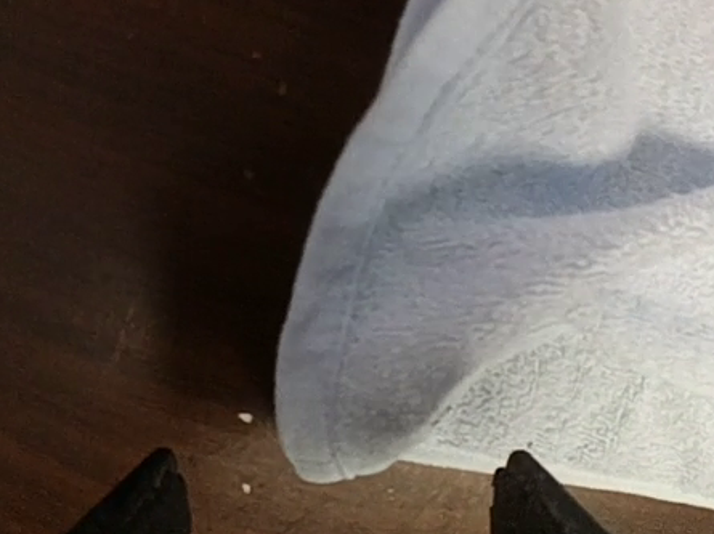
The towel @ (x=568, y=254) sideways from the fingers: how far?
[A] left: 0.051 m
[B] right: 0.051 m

B

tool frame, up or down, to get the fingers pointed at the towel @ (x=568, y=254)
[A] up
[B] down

A

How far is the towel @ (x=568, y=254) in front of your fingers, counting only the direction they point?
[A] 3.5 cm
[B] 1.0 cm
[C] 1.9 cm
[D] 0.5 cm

A

